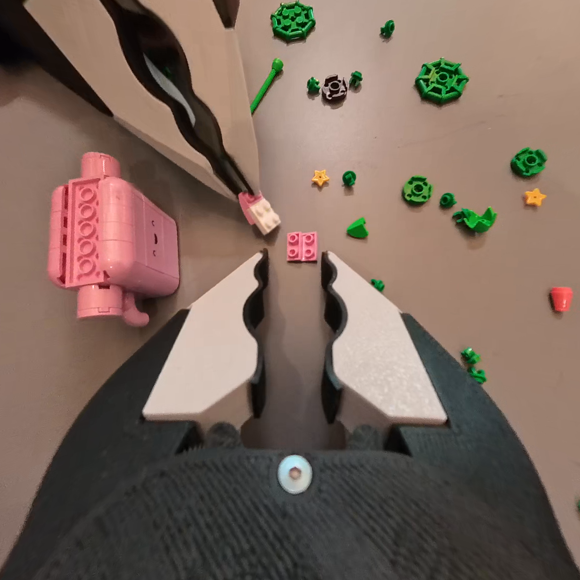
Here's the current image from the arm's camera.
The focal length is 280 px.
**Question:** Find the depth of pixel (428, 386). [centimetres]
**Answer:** 7.0 centimetres

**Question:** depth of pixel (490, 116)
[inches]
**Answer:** 6.3 inches

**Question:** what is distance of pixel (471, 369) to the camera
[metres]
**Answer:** 0.137 metres

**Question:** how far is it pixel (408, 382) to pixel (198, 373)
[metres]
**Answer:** 0.053 metres

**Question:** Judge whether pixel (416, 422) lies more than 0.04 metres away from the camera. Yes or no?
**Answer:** yes

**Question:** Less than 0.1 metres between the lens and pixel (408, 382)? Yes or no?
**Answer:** yes

